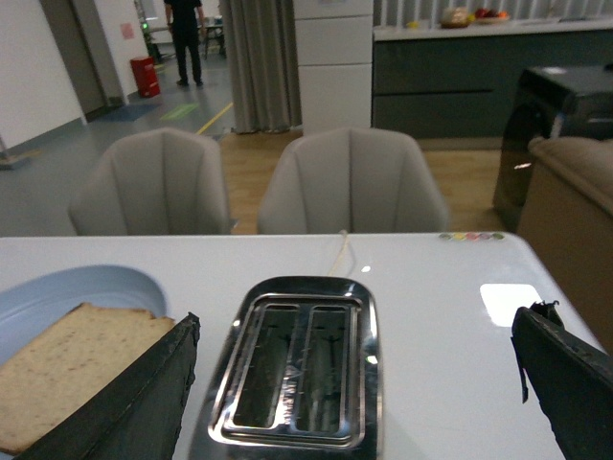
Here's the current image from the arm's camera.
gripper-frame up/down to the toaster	Down: 0.218 m
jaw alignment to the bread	Left: 0.169 m, then down: 0.134 m
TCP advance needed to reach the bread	0.104 m
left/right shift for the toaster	Left: 0.020 m
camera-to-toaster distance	0.334 m
